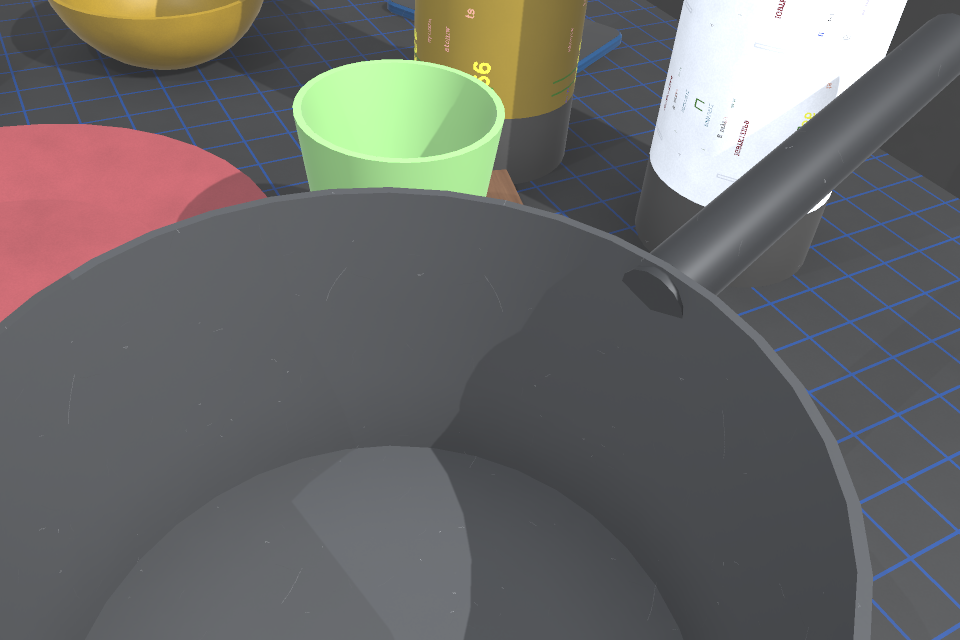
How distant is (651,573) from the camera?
294mm

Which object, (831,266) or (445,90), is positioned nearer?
(445,90)

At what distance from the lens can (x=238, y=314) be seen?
0.27 m

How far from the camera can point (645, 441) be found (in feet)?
0.90

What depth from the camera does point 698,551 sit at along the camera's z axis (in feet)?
0.86

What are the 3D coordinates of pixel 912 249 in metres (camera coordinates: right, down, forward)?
(0.225, -0.037, 0.457)

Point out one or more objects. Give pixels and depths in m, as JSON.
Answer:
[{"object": "bowl", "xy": [159, 34], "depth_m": 0.500}]

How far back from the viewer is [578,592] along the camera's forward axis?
11.41 inches

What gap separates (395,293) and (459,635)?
0.360ft

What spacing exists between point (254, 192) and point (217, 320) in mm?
175

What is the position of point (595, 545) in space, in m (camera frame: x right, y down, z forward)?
(0.040, 0.078, 0.304)

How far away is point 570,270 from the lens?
26.2 cm

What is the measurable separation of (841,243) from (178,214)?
334mm

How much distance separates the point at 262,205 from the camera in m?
0.25

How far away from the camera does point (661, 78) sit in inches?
23.09

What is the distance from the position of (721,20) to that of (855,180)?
196 millimetres

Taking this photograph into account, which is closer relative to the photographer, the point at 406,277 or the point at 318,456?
the point at 406,277

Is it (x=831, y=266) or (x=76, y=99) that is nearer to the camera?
(x=831, y=266)
